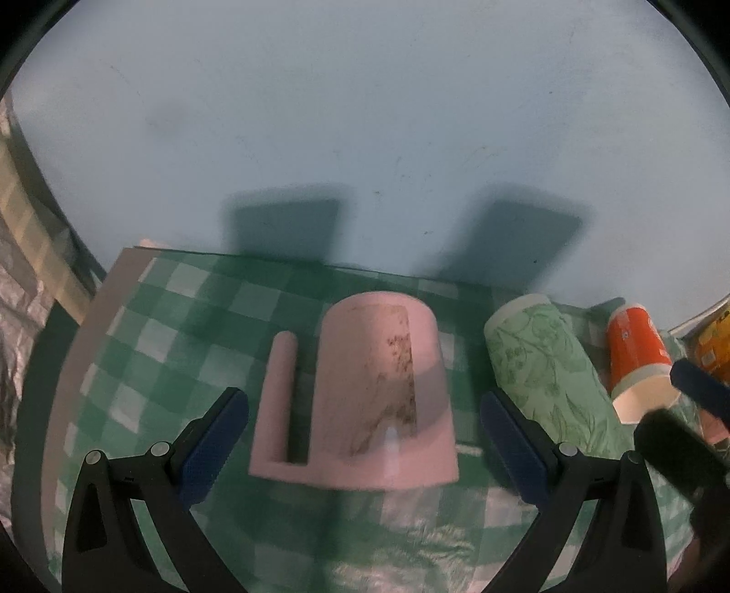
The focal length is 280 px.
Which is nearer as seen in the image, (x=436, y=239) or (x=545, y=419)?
(x=545, y=419)

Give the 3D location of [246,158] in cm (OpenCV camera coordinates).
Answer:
(-7.6, -9.6, 15.1)

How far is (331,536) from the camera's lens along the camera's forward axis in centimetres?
11.8

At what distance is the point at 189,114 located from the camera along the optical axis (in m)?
0.12

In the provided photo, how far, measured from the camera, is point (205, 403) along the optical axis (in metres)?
0.15

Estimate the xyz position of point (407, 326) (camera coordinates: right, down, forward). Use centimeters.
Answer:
(2.0, 0.9, 12.4)

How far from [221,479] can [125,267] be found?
21.7cm

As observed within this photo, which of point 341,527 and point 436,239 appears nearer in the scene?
point 341,527

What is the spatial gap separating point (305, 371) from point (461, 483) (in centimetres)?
12.3

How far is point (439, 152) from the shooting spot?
13.9cm

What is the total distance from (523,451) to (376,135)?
16.1 cm

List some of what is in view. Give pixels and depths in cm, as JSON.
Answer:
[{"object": "green cup", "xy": [543, 365], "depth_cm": 13.5}, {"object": "green checked cloth", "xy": [155, 329], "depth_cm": 17.2}, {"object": "pink mug", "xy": [383, 392], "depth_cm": 10.7}]

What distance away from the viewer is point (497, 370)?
0.568ft

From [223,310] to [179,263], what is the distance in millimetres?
73

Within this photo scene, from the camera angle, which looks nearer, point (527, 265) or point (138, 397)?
point (138, 397)

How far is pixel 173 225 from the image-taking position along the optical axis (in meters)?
0.20

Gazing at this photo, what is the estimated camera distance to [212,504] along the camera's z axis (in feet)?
0.39

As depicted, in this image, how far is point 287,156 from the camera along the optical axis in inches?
5.92
